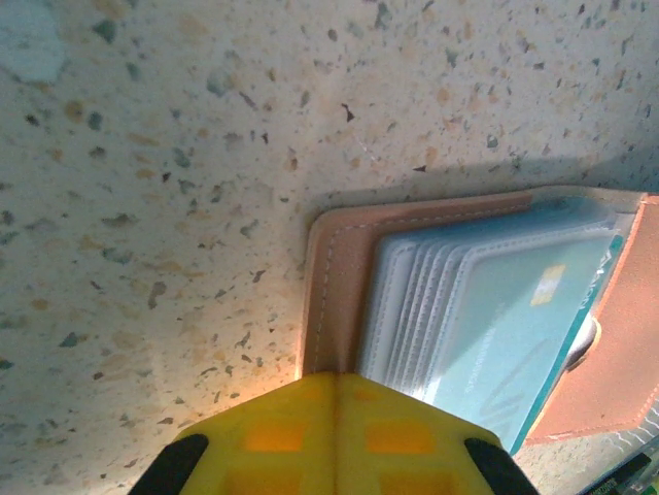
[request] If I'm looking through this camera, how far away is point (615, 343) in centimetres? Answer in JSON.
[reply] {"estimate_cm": 13.9}
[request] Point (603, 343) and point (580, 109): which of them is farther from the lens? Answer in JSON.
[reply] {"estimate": "point (603, 343)"}
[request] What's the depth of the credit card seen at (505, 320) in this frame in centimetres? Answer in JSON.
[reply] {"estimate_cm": 9.2}
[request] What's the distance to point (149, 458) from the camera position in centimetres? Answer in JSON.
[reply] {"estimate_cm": 7.9}
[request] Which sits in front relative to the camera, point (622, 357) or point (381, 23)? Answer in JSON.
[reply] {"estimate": "point (381, 23)"}
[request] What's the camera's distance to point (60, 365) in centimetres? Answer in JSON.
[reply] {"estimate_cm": 6.2}
